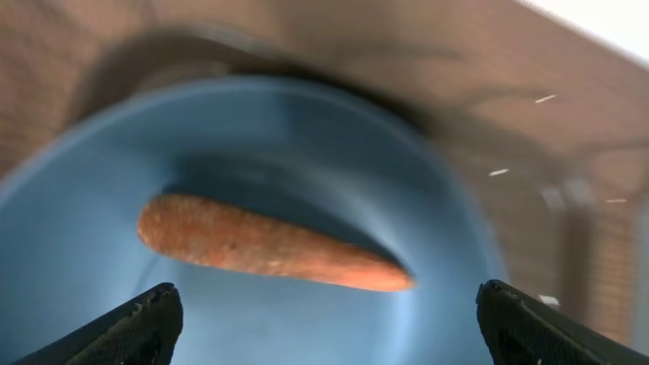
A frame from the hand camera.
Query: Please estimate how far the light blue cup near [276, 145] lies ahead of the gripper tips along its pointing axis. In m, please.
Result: 0.073
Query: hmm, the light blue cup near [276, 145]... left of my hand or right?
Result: left
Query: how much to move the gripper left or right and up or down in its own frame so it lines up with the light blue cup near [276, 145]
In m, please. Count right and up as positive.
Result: (-0.022, 0.021)
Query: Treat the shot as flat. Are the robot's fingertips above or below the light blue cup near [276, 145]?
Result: below
